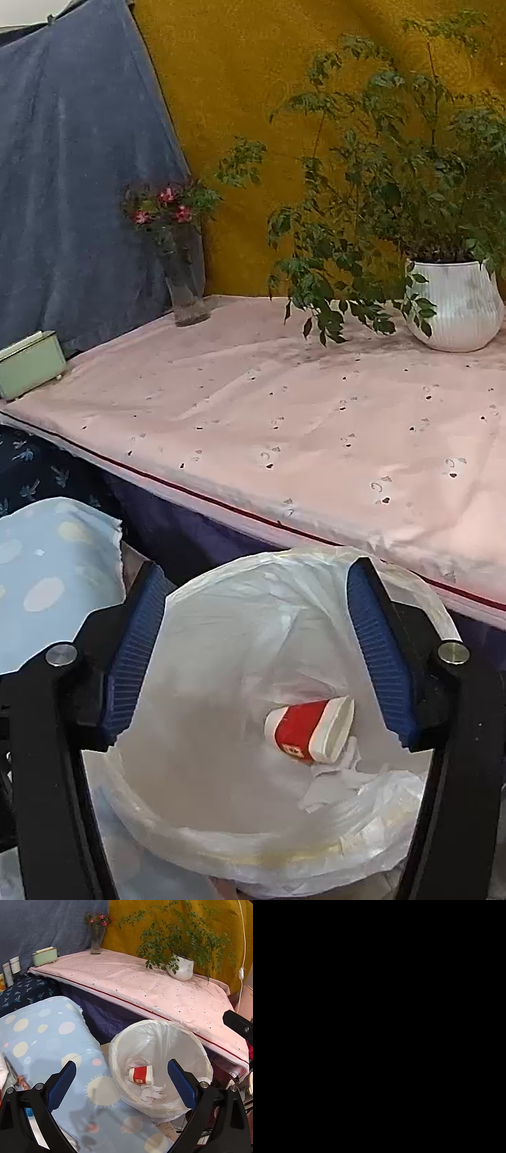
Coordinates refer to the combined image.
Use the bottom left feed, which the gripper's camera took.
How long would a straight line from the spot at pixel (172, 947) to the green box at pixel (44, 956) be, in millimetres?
Straight line: 842 millimetres.
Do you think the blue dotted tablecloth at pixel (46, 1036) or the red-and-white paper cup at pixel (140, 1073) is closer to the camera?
The blue dotted tablecloth is closest.
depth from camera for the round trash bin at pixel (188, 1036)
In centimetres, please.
The round trash bin at pixel (188, 1036) sits about 31.3 centimetres away.
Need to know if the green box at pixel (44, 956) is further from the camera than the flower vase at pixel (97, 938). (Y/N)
N.
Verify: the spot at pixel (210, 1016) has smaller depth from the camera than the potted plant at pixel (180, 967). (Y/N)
Y.
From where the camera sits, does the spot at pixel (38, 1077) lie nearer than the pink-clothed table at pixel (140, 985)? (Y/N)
Y.
